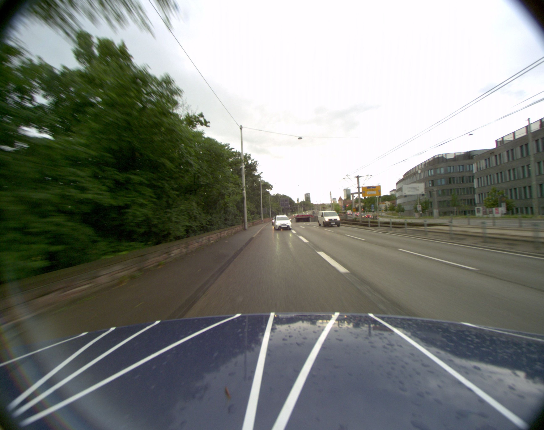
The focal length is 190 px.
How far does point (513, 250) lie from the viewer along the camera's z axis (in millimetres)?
7355

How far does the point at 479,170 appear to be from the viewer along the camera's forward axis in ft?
143

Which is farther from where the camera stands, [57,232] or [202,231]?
[202,231]

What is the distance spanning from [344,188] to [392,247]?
23442 mm

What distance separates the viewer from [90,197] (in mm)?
4478

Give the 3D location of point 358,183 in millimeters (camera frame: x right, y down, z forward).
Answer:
(13729, -5404, 30604)

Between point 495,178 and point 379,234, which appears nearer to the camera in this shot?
point 379,234

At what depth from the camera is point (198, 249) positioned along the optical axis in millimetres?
8781

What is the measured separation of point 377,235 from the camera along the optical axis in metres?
14.4

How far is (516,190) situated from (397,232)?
40.5 metres

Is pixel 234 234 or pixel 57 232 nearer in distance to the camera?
pixel 57 232

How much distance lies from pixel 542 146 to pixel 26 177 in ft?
184

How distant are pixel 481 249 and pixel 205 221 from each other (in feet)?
45.9

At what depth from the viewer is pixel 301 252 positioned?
878cm

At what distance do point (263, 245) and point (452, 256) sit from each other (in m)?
8.09

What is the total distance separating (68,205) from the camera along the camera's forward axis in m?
3.96

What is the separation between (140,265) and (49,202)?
2227 mm

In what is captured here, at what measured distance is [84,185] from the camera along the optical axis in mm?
4426

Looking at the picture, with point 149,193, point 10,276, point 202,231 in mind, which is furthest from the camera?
point 202,231

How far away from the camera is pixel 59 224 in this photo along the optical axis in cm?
380

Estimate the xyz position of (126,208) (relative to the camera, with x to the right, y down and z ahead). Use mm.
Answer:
(-4554, -262, 5939)

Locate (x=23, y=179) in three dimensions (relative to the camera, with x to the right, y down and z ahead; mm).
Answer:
(-4220, -631, 3227)

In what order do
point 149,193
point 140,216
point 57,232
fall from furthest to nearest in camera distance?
point 149,193 > point 140,216 > point 57,232
